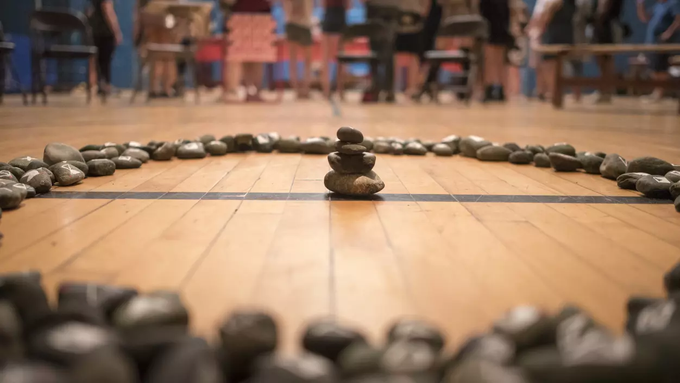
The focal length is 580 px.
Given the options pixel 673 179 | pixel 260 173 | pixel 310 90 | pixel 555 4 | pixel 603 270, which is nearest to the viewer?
pixel 603 270

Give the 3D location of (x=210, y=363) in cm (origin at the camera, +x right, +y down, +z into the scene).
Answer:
(-15, 20, 67)

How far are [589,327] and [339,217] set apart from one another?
83cm

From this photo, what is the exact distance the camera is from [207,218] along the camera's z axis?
4.91 ft

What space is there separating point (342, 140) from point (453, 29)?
5691 mm

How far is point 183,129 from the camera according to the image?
3.72 meters

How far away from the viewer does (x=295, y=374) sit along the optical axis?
65 cm

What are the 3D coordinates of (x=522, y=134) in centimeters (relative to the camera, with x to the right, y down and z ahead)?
(116, -36, 371)

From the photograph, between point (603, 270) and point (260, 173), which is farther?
point (260, 173)

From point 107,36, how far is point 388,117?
4713 millimetres

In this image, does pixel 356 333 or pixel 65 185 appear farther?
pixel 65 185

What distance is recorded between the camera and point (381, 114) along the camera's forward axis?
542cm

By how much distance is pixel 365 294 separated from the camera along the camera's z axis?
99 centimetres

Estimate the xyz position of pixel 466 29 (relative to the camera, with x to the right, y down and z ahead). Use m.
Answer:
(1.51, -1.92, 6.94)

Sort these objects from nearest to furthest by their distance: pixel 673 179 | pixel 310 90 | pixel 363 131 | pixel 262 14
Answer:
pixel 673 179 < pixel 363 131 < pixel 262 14 < pixel 310 90

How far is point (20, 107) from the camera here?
6023mm

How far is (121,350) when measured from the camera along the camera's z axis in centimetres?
71

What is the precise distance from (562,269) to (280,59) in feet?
37.0

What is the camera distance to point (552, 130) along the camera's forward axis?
4.03 meters

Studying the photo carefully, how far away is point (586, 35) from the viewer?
8.72m

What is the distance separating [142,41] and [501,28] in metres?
4.61

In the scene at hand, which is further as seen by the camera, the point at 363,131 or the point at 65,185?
the point at 363,131

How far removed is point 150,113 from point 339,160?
393cm
